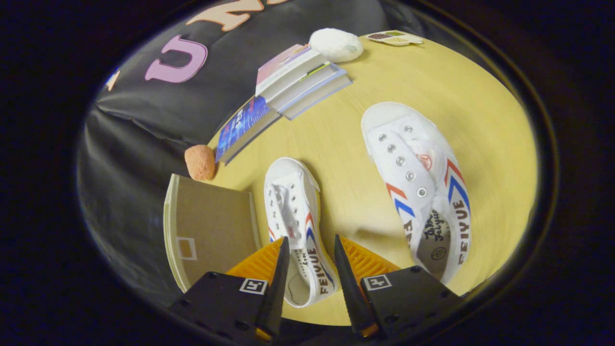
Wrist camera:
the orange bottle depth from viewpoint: Not found
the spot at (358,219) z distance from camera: 0.193 m
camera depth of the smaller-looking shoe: 0.190 m
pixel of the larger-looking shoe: (418,178)
